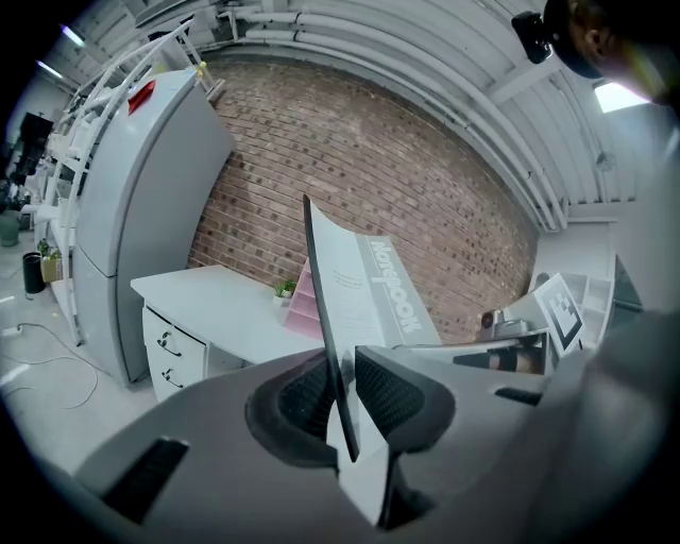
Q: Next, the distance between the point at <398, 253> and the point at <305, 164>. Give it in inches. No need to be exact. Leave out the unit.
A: 32
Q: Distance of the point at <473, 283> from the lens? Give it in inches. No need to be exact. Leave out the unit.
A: 46
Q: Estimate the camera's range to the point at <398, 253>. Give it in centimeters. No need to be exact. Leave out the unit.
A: 102
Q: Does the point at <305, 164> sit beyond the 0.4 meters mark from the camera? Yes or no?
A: Yes
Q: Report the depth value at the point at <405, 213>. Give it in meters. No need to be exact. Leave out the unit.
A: 0.99
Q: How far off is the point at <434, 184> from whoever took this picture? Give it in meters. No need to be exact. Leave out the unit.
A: 1.00
